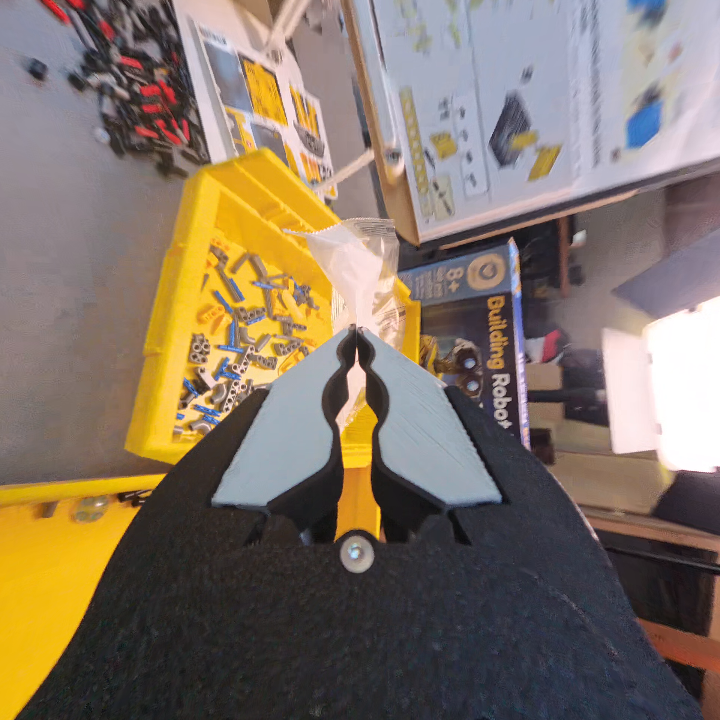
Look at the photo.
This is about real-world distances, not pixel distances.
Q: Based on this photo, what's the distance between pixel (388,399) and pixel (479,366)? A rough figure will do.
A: 13 inches
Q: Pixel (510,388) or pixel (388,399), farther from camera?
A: pixel (510,388)
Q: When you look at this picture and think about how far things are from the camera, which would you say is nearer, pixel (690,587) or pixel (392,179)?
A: pixel (392,179)
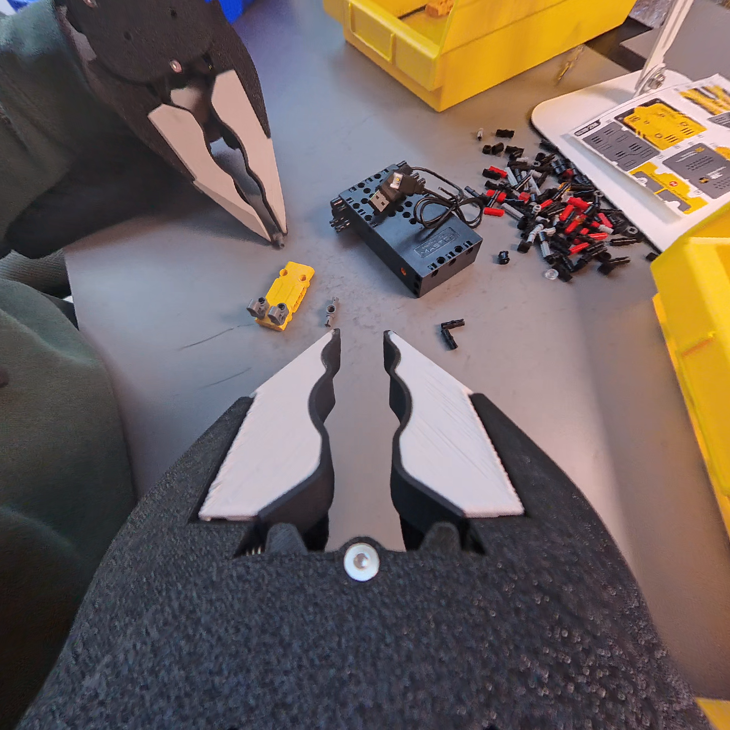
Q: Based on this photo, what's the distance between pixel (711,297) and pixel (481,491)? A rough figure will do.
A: 8 inches
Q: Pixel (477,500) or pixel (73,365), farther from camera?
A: pixel (73,365)
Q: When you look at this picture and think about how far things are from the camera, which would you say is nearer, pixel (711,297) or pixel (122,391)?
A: pixel (711,297)
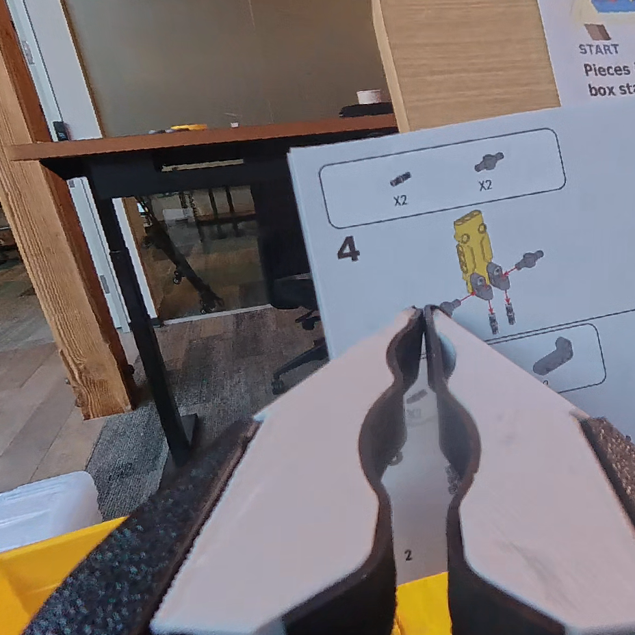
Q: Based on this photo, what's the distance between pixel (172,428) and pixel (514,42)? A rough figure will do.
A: 77 inches
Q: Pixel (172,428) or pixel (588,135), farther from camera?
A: pixel (172,428)
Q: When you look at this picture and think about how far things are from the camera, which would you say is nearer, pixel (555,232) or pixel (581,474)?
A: pixel (581,474)
